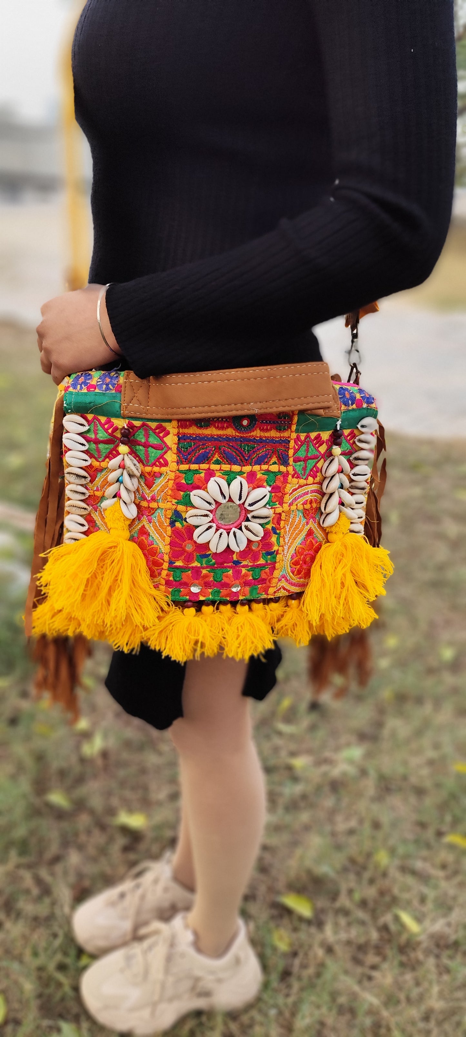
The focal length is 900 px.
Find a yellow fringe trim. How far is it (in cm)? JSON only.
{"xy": [183, 635], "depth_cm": 71.3}
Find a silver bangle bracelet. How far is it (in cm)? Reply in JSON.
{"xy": [99, 318], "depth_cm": 67.8}
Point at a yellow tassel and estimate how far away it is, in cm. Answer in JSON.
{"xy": [100, 588], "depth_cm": 71.1}
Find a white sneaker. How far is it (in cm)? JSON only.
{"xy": [130, 906], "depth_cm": 107.6}
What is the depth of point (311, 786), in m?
1.33
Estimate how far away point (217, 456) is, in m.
0.69
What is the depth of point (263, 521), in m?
0.71
